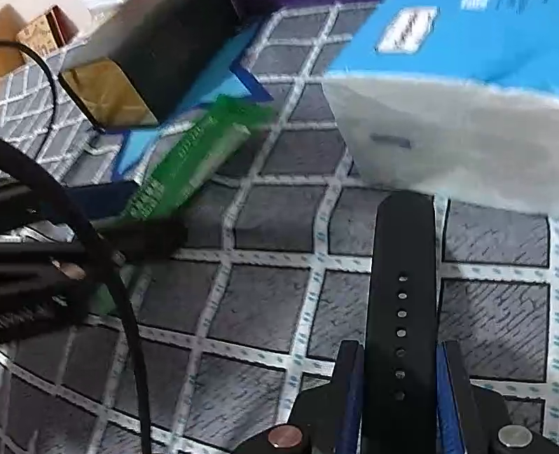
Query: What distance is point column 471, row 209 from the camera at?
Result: about 14.5 centimetres
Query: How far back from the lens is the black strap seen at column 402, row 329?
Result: about 11.6 centimetres
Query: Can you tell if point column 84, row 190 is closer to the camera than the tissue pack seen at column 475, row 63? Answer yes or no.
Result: no
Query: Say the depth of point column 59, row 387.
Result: about 18.4 centimetres
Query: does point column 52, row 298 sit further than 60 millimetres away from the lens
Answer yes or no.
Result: yes
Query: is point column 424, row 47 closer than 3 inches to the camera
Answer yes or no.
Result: no
